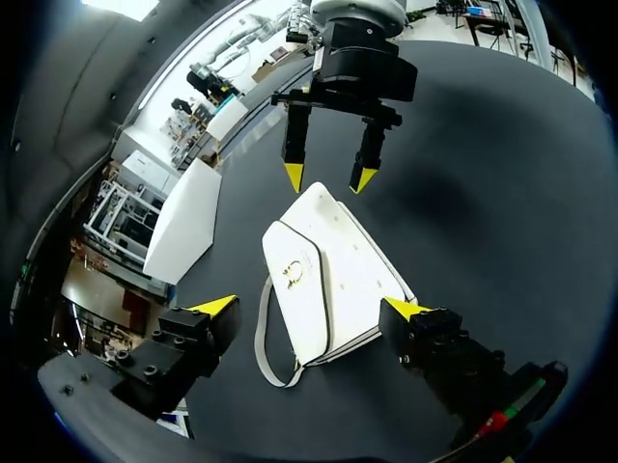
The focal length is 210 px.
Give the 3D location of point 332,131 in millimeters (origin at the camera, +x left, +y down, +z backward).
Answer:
(-55, -227, -432)

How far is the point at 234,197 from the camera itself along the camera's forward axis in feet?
1.965

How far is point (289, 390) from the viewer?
0.713ft

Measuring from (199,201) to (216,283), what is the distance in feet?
1.005

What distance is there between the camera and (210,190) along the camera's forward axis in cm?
68.5

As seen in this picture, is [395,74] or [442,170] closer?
[395,74]

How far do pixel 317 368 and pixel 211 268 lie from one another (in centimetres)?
39.1

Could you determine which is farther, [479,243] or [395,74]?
[479,243]

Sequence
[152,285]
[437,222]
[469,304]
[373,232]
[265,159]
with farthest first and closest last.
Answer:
[152,285] → [265,159] → [373,232] → [437,222] → [469,304]

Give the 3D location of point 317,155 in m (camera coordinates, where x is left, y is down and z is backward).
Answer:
(-0.018, -0.160, -0.422)

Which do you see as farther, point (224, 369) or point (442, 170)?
point (224, 369)

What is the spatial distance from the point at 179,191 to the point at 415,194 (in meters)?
0.678

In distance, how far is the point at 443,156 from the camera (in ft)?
0.774

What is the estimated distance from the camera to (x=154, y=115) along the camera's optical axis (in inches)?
135.04

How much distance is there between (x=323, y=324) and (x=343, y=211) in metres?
0.127

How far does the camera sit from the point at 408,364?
0.070 meters

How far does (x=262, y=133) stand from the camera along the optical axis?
749 millimetres

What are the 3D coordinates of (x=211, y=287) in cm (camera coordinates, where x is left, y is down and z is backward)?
(23.8, 14.2, -44.9)

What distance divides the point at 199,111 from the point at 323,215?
5.280 meters

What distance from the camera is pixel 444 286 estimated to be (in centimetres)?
17.4

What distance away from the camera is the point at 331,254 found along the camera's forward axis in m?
0.216

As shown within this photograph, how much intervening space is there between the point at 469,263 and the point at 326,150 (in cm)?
34.4

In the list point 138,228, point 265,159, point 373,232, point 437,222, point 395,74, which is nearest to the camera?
point 395,74
